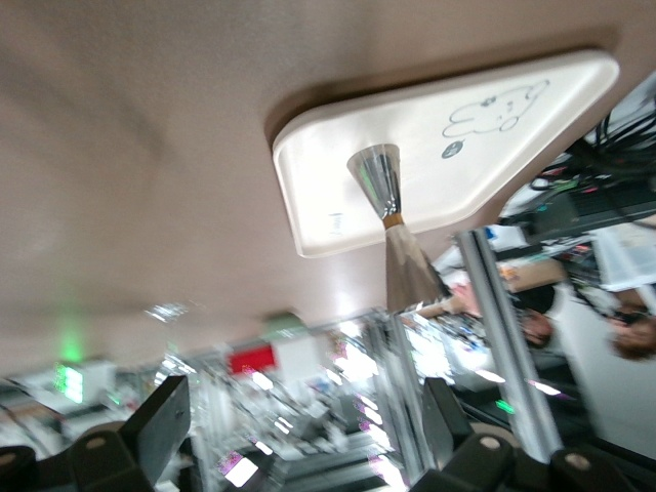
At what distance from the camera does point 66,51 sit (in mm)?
149

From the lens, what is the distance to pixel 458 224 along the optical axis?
58.3 cm

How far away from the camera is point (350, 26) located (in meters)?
0.17

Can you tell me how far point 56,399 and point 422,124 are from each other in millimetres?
1226

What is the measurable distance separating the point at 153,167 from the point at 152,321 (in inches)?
22.42

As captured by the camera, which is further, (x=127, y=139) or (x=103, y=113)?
(x=127, y=139)

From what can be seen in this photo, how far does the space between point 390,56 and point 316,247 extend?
1.046 ft

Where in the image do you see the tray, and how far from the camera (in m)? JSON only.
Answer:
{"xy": [511, 132], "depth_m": 0.315}

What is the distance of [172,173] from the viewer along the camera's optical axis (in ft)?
0.83

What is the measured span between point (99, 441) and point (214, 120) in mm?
161

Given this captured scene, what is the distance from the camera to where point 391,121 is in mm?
253

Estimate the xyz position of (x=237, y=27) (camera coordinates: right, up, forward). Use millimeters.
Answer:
(-38, 89, 158)

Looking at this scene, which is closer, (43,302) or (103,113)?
(103,113)

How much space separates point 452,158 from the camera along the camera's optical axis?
1.106 ft

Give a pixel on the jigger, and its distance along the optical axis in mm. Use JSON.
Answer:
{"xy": [382, 186], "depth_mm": 289}

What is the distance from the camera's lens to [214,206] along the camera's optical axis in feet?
1.04

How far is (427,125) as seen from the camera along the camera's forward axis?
27.0 centimetres

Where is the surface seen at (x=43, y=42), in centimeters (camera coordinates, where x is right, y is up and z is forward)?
(-10.5, 7.6, 14.4)

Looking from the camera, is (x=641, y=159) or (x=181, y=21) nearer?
(x=181, y=21)
